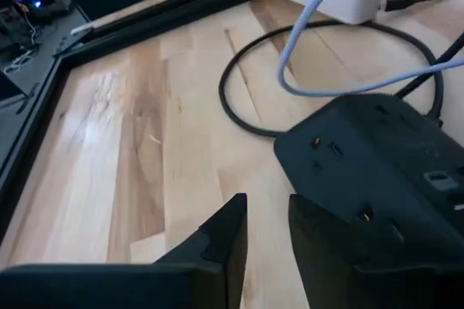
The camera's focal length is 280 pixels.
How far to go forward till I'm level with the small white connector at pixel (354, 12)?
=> 0.225 meters
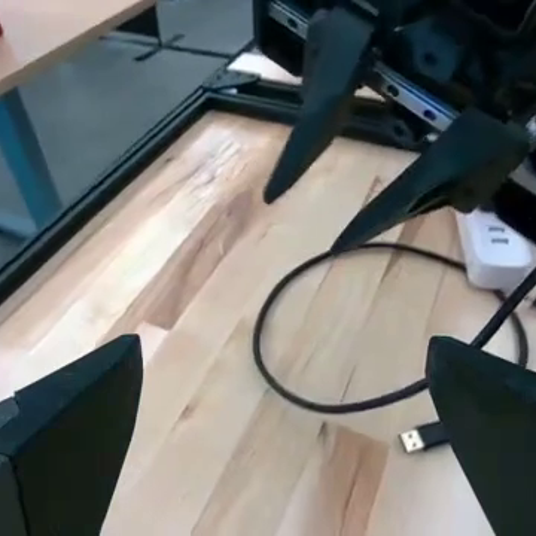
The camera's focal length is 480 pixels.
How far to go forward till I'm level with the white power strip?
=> 0.289 meters
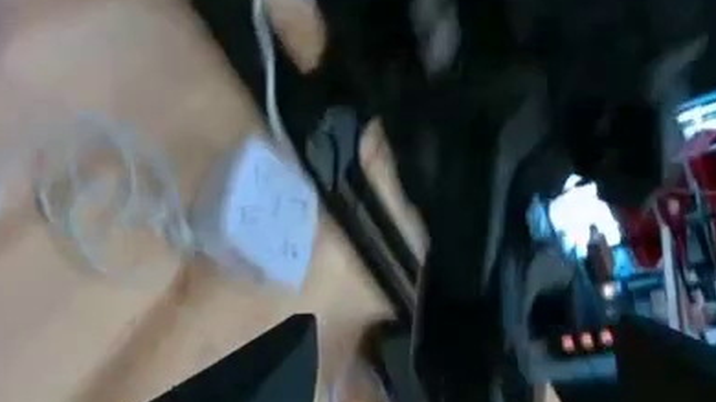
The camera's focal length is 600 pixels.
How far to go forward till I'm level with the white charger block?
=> 0.361 meters
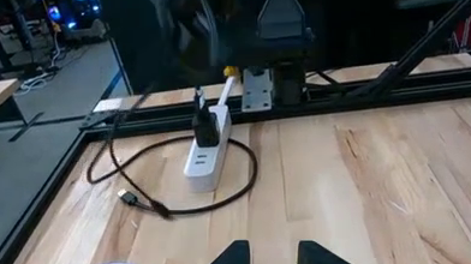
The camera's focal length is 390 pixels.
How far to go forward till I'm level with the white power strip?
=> 0.418 meters
